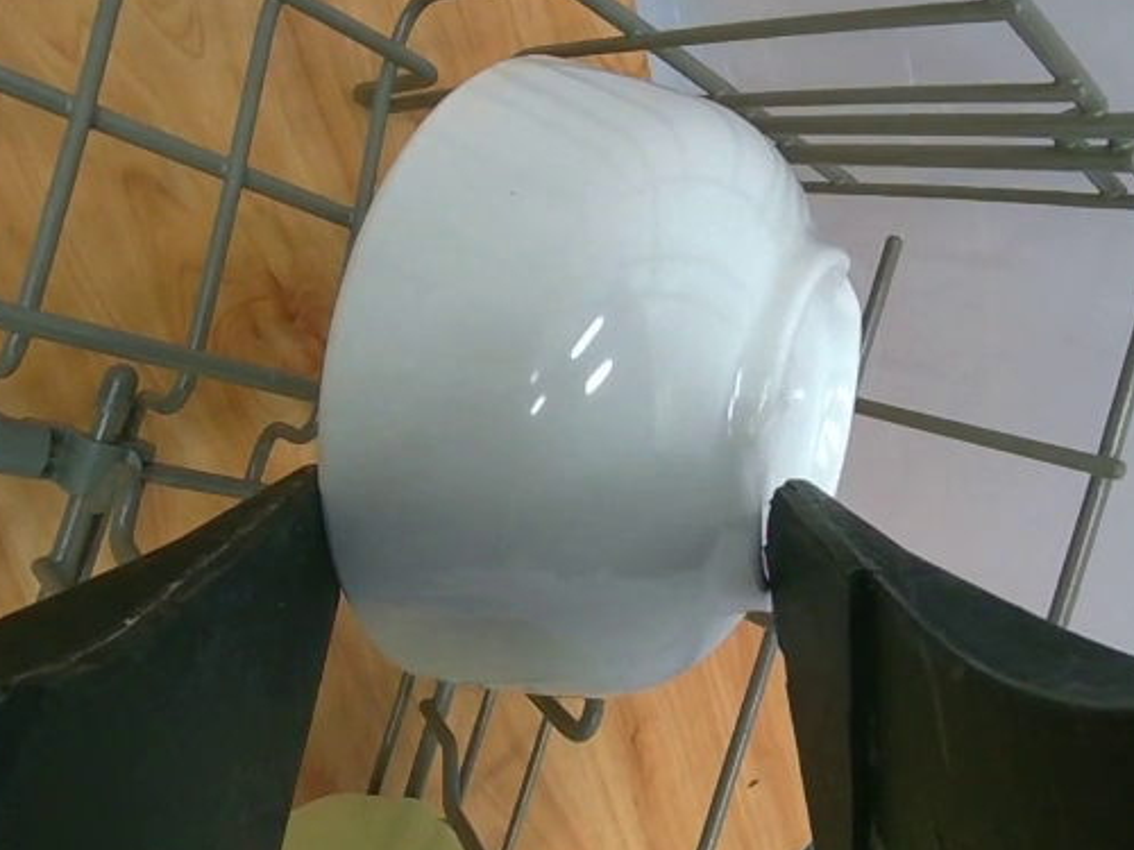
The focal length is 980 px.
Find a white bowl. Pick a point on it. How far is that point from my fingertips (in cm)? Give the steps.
Where the fingertips would meet: pixel (551, 497), depth ≈ 14.9 cm
White bowl: pixel (581, 363), depth ≈ 12.2 cm
Forward = object depth - fingertip depth = 12.2 - 14.9 = -2.7 cm
Right of the fingertips ≈ 0.5 cm
Down from the fingertips ≈ -2.0 cm
Distance = √(forward² + right² + down²) = √((-2.7)² + 0.5² + (-2.0)²) = 3.4 cm
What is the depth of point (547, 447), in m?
0.12
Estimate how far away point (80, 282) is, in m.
0.22
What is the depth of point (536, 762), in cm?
34.3
